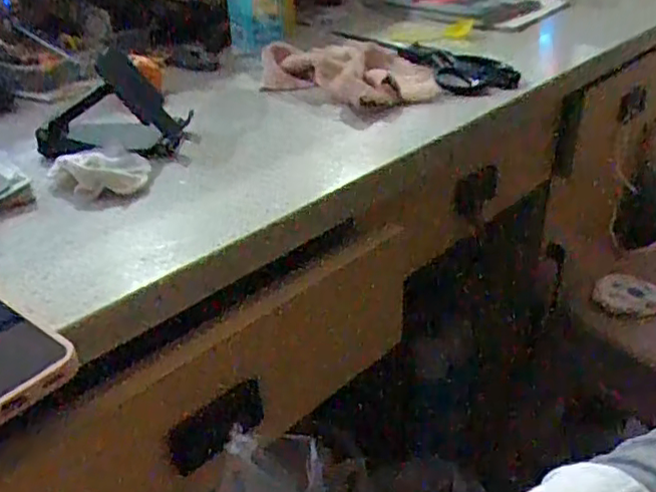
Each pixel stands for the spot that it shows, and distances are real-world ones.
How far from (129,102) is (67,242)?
0.508ft

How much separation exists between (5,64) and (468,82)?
20.00 inches

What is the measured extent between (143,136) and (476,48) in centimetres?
43.0

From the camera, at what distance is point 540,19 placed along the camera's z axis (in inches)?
36.43

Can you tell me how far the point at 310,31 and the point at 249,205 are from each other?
424mm

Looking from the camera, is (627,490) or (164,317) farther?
(164,317)

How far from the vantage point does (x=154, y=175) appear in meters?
0.530

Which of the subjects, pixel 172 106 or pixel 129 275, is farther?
pixel 172 106

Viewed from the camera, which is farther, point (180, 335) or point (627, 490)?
point (180, 335)

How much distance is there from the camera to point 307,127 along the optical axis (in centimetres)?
63.0

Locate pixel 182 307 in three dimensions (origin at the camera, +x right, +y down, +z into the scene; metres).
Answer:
(-0.097, 0.041, 0.425)

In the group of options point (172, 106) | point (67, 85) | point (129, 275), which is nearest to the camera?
point (129, 275)

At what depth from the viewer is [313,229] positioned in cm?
49.5

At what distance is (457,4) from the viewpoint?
2.862ft

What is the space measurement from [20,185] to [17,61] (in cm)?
28.3

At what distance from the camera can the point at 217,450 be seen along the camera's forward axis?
0.445 m

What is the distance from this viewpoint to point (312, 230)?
49.5 centimetres

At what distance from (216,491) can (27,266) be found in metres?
0.202

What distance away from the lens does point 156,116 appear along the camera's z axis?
1.821ft

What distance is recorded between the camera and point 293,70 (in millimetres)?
718

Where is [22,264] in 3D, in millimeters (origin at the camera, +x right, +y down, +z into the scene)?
(-203, 12, 427)

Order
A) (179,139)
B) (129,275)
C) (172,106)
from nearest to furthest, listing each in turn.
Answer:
1. (129,275)
2. (179,139)
3. (172,106)

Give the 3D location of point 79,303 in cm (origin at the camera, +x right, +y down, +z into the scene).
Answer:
(-15.0, 3.5, 38.8)
